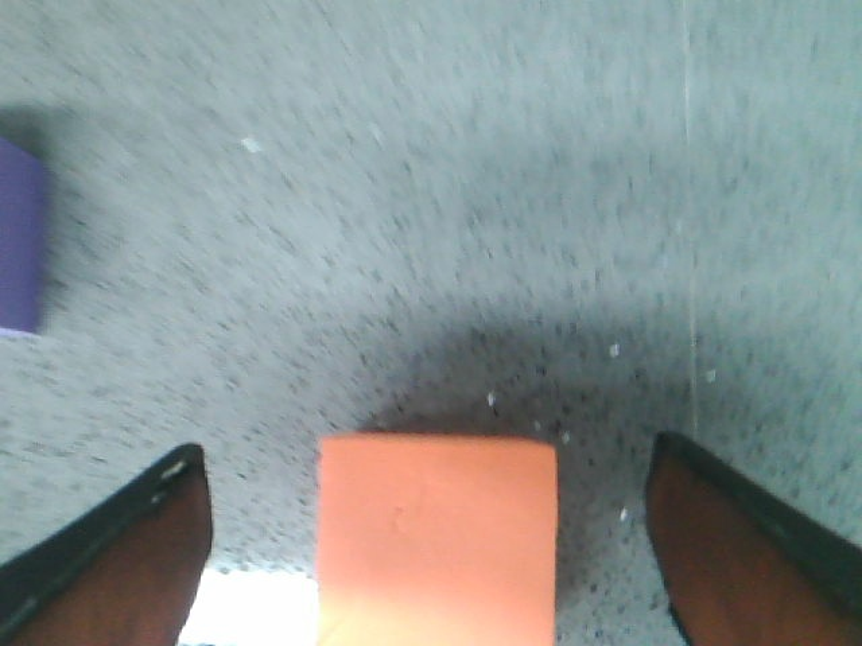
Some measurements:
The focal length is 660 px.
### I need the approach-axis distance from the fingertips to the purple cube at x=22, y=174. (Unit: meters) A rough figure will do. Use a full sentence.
The fingertips would draw even with the purple cube at x=22, y=174 after a forward move of 0.12 meters.

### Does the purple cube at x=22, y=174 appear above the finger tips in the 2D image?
Yes.

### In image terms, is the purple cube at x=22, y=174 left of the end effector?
Yes.

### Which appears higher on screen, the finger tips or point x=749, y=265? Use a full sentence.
In the picture, point x=749, y=265 appears higher than the finger tips.

